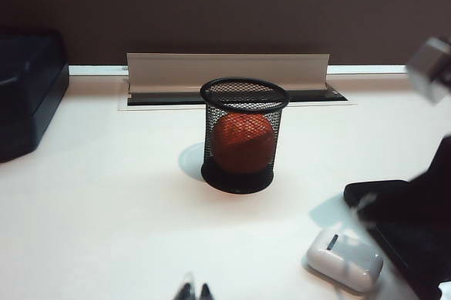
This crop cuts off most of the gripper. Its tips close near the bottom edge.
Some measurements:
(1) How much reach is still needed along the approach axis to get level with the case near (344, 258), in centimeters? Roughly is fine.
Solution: 14
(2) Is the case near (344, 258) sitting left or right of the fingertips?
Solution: right
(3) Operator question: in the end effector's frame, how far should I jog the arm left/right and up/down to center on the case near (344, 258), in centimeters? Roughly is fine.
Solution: right by 10, down by 12
